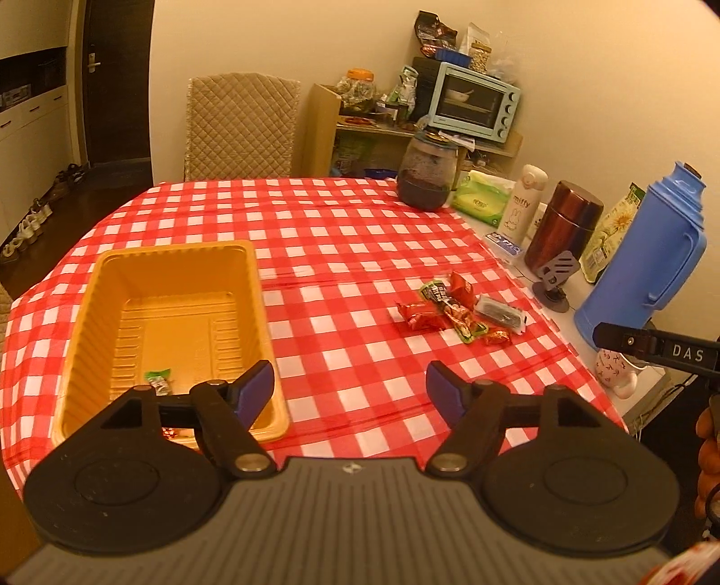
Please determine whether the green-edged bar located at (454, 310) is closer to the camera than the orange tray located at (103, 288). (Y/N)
N
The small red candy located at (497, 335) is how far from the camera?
roughly 44.3 centimeters
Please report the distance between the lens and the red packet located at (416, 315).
roughly 42.9 centimeters
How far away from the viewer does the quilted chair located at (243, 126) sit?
roughly 113.5 centimeters
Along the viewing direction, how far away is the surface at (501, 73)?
roughly 121.3 centimeters
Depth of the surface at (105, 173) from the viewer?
roughly 228.1 centimeters
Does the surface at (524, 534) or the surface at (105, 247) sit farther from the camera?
the surface at (105, 247)
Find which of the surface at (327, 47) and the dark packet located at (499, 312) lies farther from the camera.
the surface at (327, 47)
